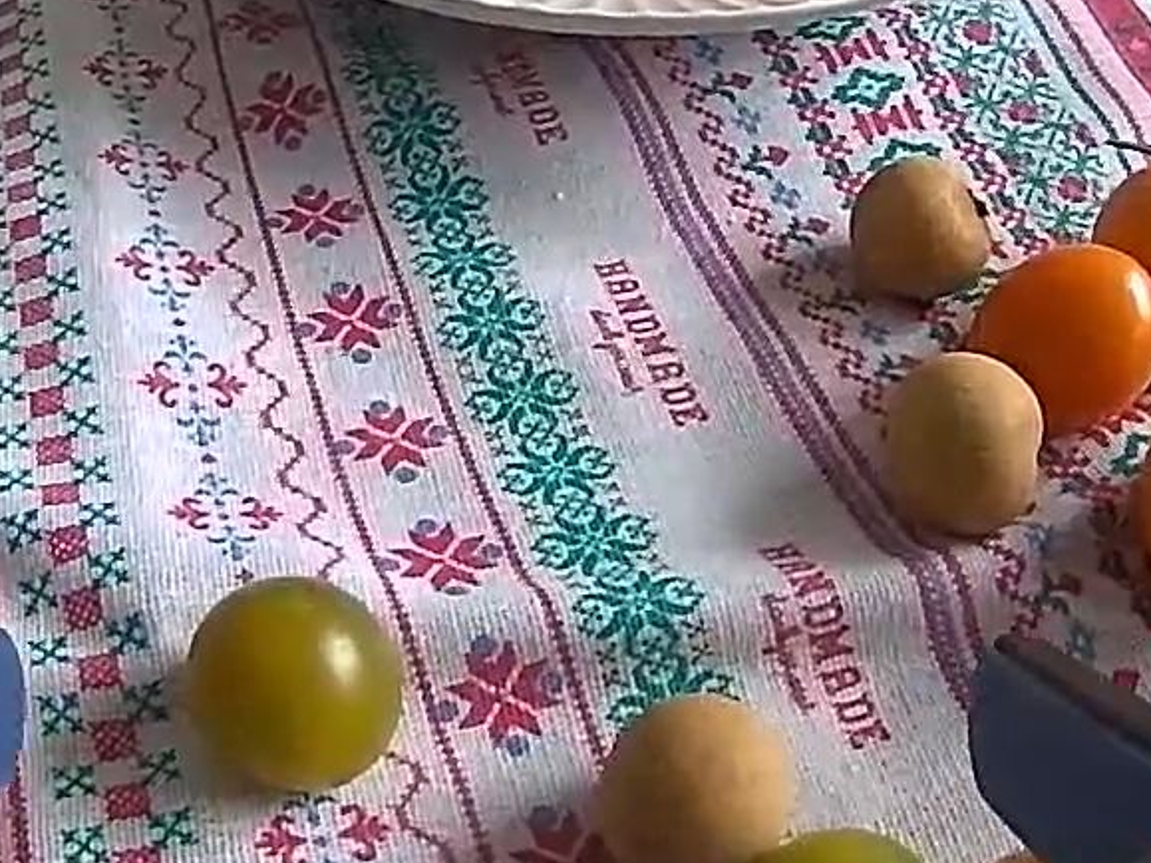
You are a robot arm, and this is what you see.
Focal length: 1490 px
the depth at the tan round fruit? In m, please. 0.180 m.
What depth does the camera see the green tomato at? In m, please. It's roughly 0.185 m from the lens.
Can I get the width of the green tomato? In m, please. Something like 0.029 m.
